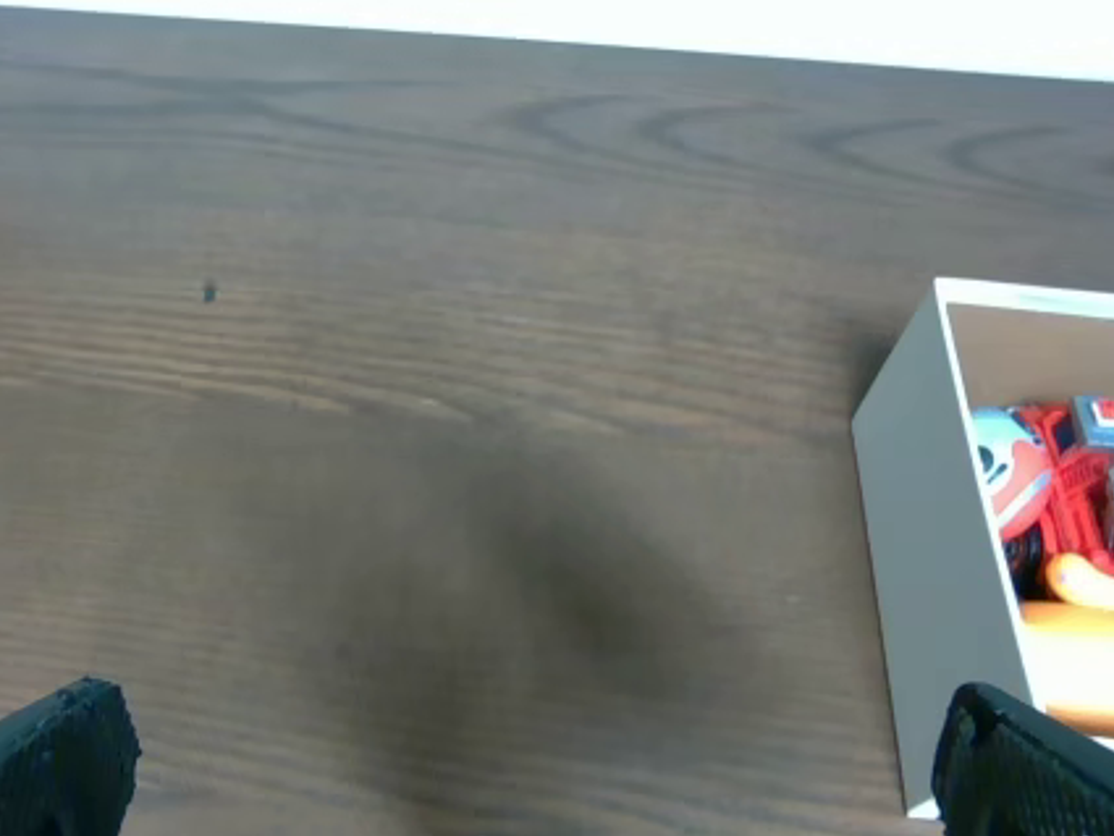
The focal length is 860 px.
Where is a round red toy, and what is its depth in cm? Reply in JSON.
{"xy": [1015, 462], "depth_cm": 33.0}
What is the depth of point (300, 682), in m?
0.34
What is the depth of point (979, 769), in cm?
8.5
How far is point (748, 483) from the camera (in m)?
0.40
